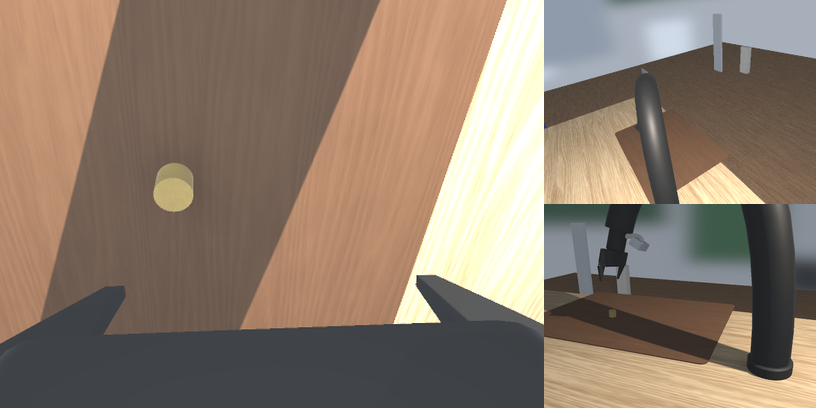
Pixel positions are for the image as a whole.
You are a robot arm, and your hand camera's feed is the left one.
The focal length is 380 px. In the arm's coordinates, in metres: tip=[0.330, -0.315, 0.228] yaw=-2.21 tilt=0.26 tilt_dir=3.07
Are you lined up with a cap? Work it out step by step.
Cap: pixel (173, 187)
Spot straight below the gripper: (235, 138)
Error right in the image ≈ -0.040 m
Error up in the image ≈ -0.018 m
Image right, in the arm's axes = (cos(yaw), sin(yaw)) = (cos(-2.21), sin(-2.21)) = (-0.597, -0.803)
Image up, in the arm's axes = (-sin(yaw), cos(yaw)) = (0.803, -0.597)
Move = error right × image right + error up × image up = -0.040 × (-0.597, -0.803) + (-0.018) × (0.803, -0.597) = (0.009, 0.043) m
Goal = tip + move = (0.330, -0.315) + (0.009, 0.043) = (0.339, -0.272) m
Length of the move = √(0.009² + 0.043²) = 0.044 m
Lined up (within 0.02 m)? 0.044 ≥ 0.02, so no
